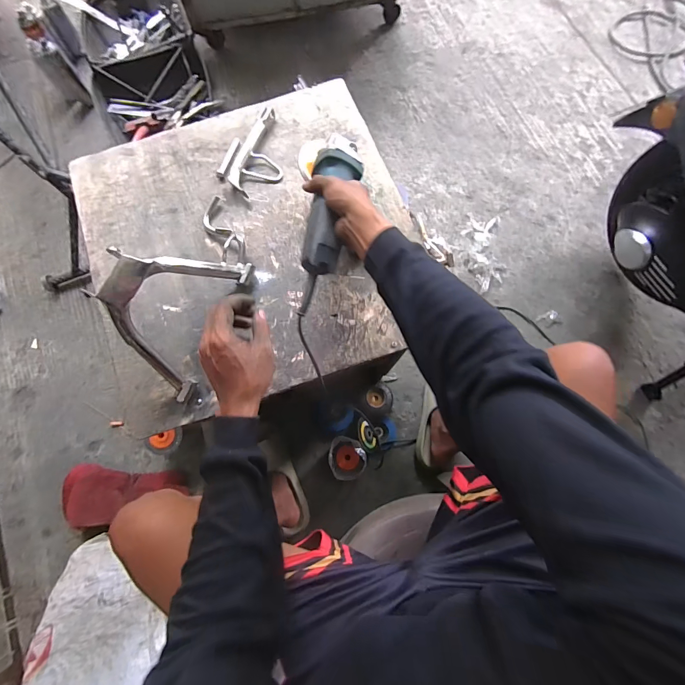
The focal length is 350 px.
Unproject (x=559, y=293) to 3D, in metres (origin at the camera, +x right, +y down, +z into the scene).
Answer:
(0.692, -0.157, 1.124)

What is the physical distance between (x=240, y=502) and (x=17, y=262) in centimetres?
132.2

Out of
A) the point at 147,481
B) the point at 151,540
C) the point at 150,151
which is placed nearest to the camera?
the point at 151,540

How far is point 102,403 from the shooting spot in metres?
1.057

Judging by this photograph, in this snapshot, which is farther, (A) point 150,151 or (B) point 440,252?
(B) point 440,252

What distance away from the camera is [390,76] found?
1357 mm

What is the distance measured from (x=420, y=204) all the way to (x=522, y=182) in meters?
0.373

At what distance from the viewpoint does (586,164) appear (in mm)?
1248

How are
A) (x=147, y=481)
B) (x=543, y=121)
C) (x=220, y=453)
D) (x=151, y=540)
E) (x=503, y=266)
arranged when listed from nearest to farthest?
(x=220, y=453)
(x=151, y=540)
(x=147, y=481)
(x=503, y=266)
(x=543, y=121)

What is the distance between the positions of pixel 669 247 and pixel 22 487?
6.015 ft

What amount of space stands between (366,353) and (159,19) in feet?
5.314

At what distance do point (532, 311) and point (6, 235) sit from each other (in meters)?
1.756

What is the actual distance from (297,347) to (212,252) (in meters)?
0.247

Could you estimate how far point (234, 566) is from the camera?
0.367m

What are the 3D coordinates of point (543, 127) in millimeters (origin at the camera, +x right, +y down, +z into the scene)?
(742, -793, 1296)

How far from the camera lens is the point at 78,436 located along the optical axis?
102.8cm

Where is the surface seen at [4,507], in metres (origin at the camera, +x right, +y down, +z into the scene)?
(-0.942, 0.459, 0.981)

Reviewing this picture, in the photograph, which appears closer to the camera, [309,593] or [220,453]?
[220,453]

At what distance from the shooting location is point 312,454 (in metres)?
0.988

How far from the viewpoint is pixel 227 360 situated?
1.298 feet

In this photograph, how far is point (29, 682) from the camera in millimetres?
684

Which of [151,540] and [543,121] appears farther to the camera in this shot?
[543,121]

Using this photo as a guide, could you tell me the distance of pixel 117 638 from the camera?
2.407 feet
